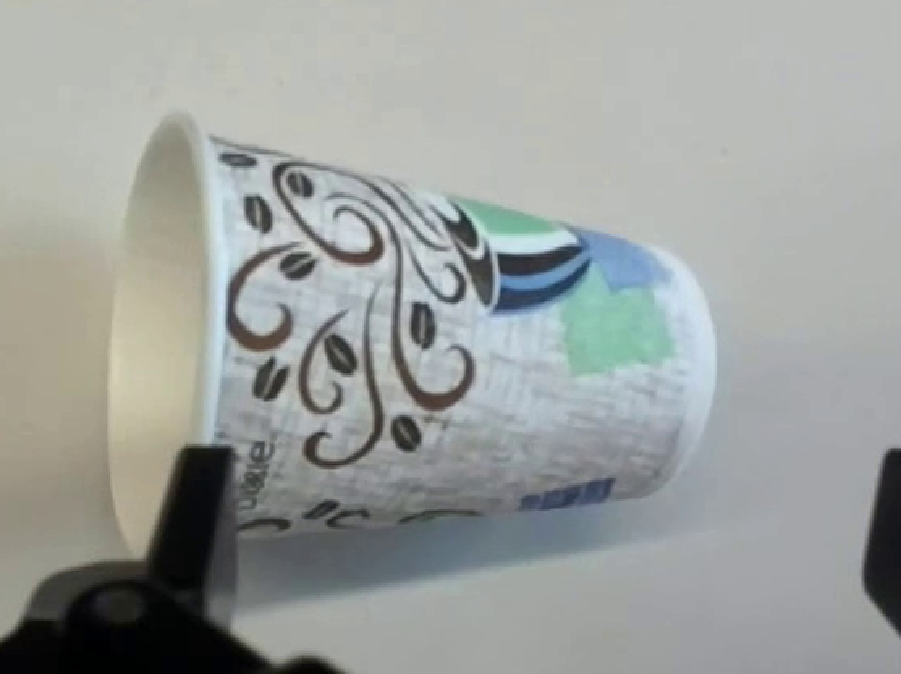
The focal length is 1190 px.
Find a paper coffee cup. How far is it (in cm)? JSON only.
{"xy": [435, 351], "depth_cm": 20.6}
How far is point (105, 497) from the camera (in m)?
0.284
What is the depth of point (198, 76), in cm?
27.4
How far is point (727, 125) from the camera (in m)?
0.303
